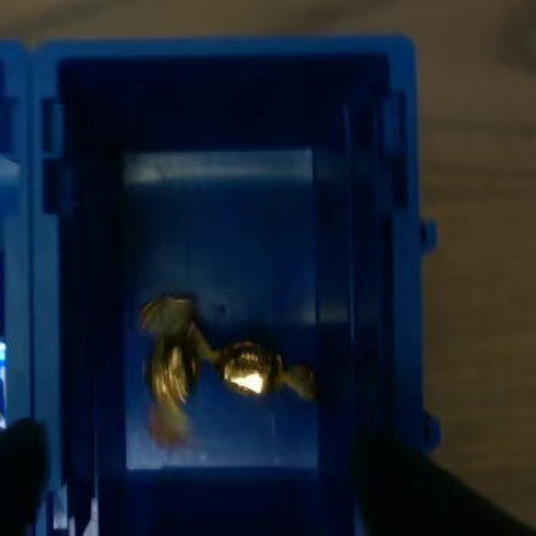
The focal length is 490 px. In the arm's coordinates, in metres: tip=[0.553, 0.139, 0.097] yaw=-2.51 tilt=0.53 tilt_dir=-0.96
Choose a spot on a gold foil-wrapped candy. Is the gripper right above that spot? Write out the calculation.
Gold foil-wrapped candy: pixel (246, 369)
Going straight down, the gripper lands at: (203, 355)
Offset right in the picture ≈ 0.018 m
Offset up in the picture ≈ -0.004 m
Picture right, in the arm's axes = (cos(yaw), sin(yaw)) = (cos(-2.51), sin(-2.51)) = (-0.807, -0.590)
Picture up, in the arm's axes = (-sin(yaw), cos(yaw)) = (0.590, -0.807)
Move = offset right · picture right + offset up · picture up = 0.018 · (-0.807, -0.590) + (-0.004) · (0.590, -0.807) = (-0.017, -0.007) m
Target = tip + move = (0.553, 0.139) + (-0.017, -0.007) = (0.536, 0.132) m
Length of the move = √((-0.017)² + (-0.007)²) = 0.018 m
Lined up (within 0.02 m)? 0.018 < 0.02, so yes
